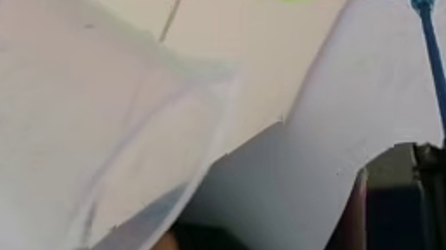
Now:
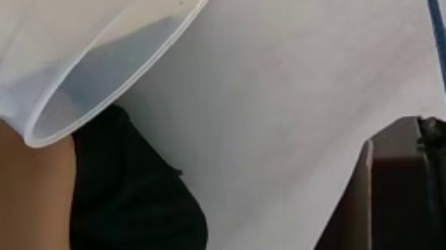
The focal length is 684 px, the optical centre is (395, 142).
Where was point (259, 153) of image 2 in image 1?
hidden
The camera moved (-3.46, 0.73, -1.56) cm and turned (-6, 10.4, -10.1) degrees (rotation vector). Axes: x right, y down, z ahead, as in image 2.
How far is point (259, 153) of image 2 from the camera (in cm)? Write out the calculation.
Match in image 1: hidden, so can't triangulate
Depth ≈ 91.1 cm
